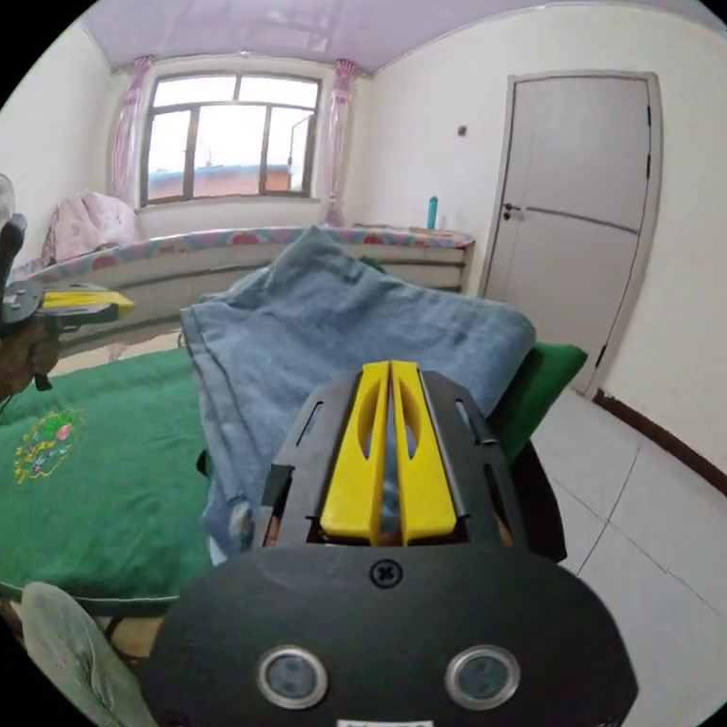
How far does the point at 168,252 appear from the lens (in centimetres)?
138.7

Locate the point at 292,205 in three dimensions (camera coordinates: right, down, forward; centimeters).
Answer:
(-107.8, -228.2, 345.5)

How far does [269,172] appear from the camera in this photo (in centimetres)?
319.9

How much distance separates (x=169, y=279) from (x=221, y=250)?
1.287 ft

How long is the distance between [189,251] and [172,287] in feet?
0.863

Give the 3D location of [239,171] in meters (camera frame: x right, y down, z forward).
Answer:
(-1.808, -2.650, 2.995)

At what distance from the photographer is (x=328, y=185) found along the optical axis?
136.14 inches

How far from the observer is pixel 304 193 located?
3.532m

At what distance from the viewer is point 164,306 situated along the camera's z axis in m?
1.530

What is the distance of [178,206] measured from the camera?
2.739m

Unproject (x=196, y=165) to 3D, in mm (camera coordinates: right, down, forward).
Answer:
(-2345, -2653, 2666)

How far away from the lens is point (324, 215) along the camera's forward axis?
12.128ft

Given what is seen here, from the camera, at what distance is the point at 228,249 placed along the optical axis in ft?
5.144

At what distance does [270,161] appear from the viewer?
3.120m
